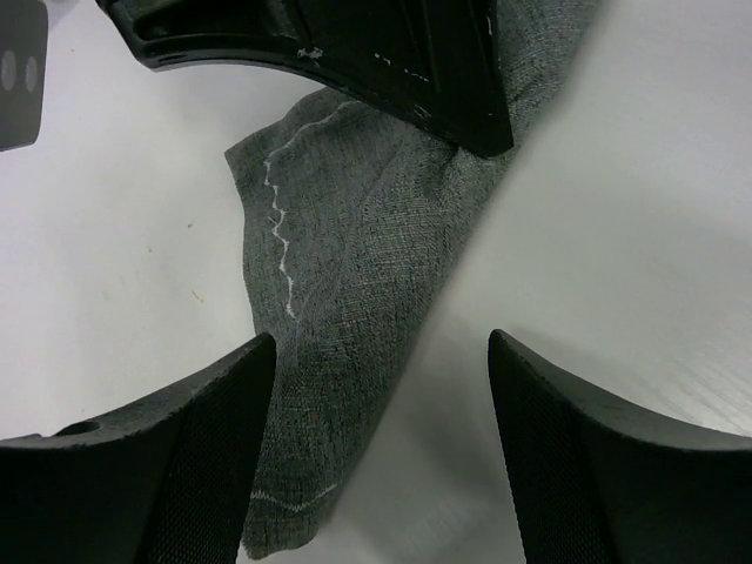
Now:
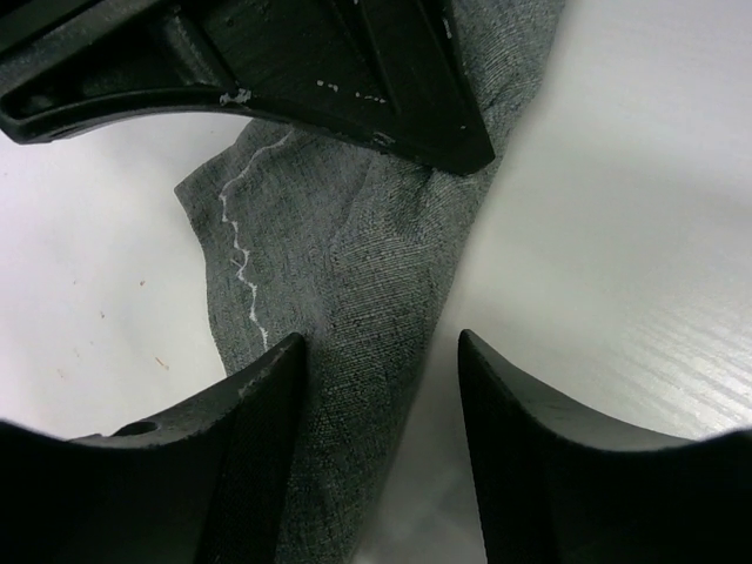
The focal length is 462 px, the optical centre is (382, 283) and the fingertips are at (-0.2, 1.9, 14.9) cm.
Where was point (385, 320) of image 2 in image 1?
[402, 267]
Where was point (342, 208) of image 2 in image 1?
[373, 180]
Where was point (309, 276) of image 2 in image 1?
[337, 235]
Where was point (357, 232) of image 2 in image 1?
[389, 189]
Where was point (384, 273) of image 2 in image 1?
[407, 227]
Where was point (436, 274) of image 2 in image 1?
[450, 236]
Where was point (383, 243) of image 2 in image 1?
[411, 201]
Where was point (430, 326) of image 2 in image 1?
[439, 281]
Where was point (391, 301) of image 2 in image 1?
[410, 252]
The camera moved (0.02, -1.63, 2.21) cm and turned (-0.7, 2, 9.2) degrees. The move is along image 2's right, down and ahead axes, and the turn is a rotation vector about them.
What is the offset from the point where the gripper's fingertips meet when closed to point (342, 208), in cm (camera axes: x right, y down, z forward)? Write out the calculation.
Match in image 1: (373, 180)
Lens distortion: small
Corrected for the turn = (373, 180) rotated by (0.7, -2, -9.2) degrees = (340, 178)
Disparity in y = 178 − 208 = -30 px
Pixels from centre = 178 − 283 = -105 px
Depth = (focal length × move down − pixels from centre × move ahead) / disparity = (462 × (-1.63) − (-105) × 2.21) / (-30) = (-753.06 − (-232.05)) / (-30) = -521.01 / (-30) = 17.4 cm
Right of the camera = (x − centre x) × depth / focal length = (342 − 382) × 17.4 / 462 = -1.5 cm
Down from the camera = (y − centre y) × depth / focal length = (208 − 283) × 17.4 / 462 = -2.8 cm
From the fingertips = (right, down, depth) − fingertips = (-1.5, -2.8, 17.4) − (-0.2, 1.9, 14.9) = (-1.3, -4.7, 2.5) cm
Between the fingers? no
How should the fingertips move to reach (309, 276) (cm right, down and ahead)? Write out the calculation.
Match in image 1: (337, 235)
Lens distortion: small
Corrected for the turn = (337, 235) rotated by (0.7, -2, -9.2) degrees = (313, 238)
Disparity in y = 238 − 276 = -38 px
Pixels from centre = 238 − 283 = -45 px
Depth = (focal length × move down − pixels from centre × move ahead) / disparity = (462 × (-1.63) − (-45) × 2.21) / (-38) = (-753.06 − (-99.45)) / (-38) = -653.61 / (-38) = 17.2 cm
Right of the camera = (x − centre x) × depth / focal length = (309 − 382) × 17.2 / 462 = -2.7 cm
Down from the camera = (y − centre y) × depth / focal length = (276 − 283) × 17.2 / 462 = -0.3 cm
From the fingertips = (right, down, depth) − fingertips = (-2.7, -0.3, 17.2) − (-0.2, 1.9, 14.9) = (-2.5, -2.2, 2.3) cm
Between the fingers? no
